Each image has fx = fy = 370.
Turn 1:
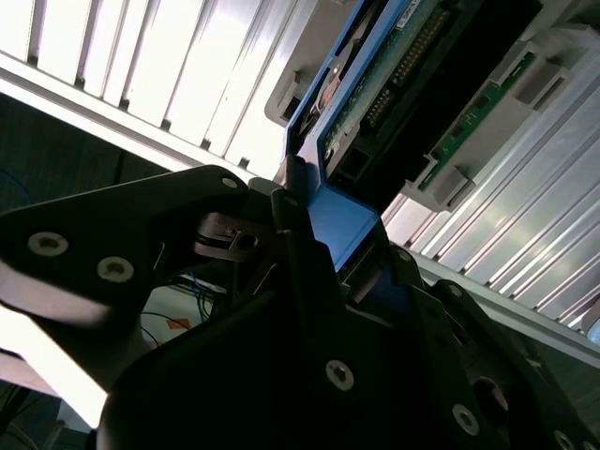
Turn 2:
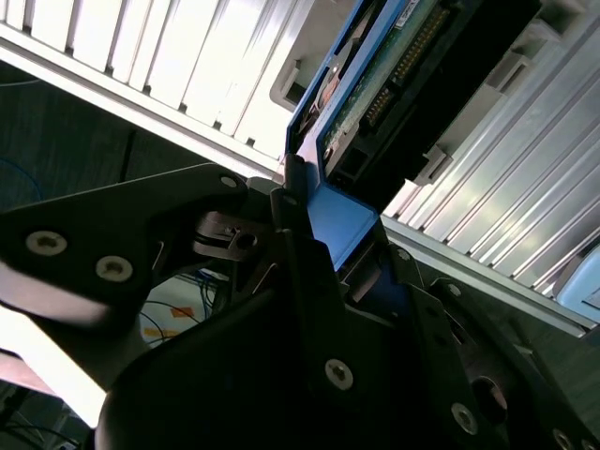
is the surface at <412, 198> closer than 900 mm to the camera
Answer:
Yes
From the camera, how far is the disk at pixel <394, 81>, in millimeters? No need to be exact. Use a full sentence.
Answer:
The distance from the camera to the disk at pixel <394, 81> is 111 mm.
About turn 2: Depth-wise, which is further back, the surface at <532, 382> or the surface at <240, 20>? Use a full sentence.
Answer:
As for the surface at <532, 382> and the surface at <240, 20>, the farther away is the surface at <240, 20>.
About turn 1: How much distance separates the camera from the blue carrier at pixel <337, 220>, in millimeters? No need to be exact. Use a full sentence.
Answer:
The blue carrier at pixel <337, 220> is at a depth of 137 mm.
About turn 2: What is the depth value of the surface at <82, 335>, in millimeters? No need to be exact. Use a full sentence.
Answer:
The distance from the camera to the surface at <82, 335> is 68 mm.
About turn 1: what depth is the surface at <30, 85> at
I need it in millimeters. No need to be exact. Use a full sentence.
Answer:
The range from the camera to the surface at <30, 85> is 328 mm.
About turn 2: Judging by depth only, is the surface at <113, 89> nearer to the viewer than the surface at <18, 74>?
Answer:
Yes
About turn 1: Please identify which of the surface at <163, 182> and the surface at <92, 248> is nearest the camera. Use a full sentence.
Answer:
The nearer to the camera, of the surface at <163, 182> and the surface at <92, 248>, is the surface at <92, 248>.
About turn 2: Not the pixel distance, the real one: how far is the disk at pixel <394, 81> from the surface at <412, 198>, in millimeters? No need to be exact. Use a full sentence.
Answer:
distance from the disk at pixel <394, 81> to the surface at <412, 198> is roughly 352 mm
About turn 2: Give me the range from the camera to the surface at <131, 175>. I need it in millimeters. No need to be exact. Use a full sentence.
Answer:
The camera's distance to the surface at <131, 175> comes out to 1340 mm.
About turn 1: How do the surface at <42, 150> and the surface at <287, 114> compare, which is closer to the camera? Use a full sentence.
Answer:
In the comparison between the surface at <42, 150> and the surface at <287, 114>, the closer to the camera is the surface at <287, 114>.
